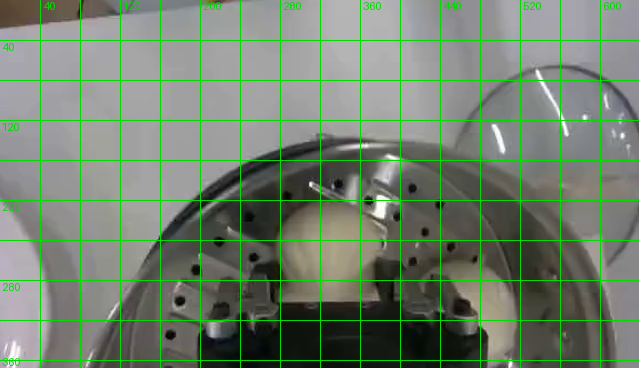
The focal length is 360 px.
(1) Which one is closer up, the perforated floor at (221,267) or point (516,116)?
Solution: The perforated floor at (221,267)
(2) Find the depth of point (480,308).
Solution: 9.1 inches
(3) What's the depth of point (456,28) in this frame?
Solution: 16.5 inches
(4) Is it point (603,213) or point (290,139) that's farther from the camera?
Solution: Point (603,213)
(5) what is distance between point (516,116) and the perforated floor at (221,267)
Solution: 15.6 inches
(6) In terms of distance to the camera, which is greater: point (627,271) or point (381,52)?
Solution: Point (627,271)
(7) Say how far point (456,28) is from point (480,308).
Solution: 12.8 inches
